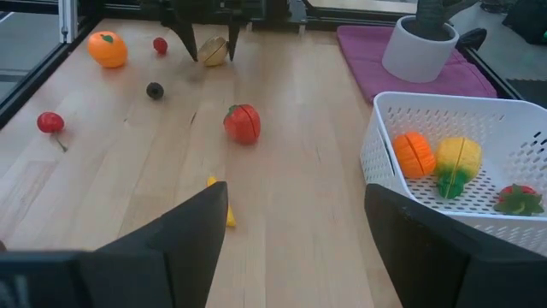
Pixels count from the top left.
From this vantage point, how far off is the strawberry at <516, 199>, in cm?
29.6 cm
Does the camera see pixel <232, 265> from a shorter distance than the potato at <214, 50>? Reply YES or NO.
YES
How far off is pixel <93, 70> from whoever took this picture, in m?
0.438 m
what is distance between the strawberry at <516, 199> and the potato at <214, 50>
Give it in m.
0.442 m
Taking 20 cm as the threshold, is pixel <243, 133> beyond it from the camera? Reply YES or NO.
YES
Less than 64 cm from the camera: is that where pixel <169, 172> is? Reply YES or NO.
YES
